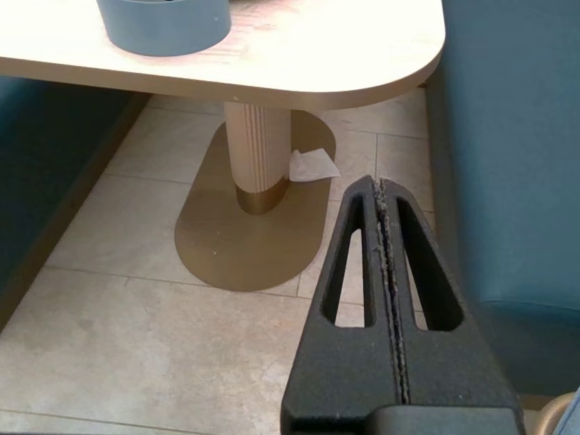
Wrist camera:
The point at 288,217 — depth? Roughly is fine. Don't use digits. one hundred nineteen centimetres
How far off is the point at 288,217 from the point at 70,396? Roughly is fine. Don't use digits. sixty-two centimetres
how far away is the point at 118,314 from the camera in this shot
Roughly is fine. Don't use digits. one hundred four centimetres
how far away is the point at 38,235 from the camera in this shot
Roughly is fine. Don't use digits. one hundred five centimetres
